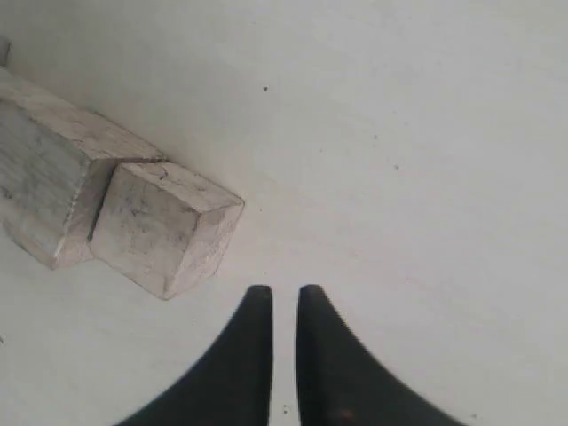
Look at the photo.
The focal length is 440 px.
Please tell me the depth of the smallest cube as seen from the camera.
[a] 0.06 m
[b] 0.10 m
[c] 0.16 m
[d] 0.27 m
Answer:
c
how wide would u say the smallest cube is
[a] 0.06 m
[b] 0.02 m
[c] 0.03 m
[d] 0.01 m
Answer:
a
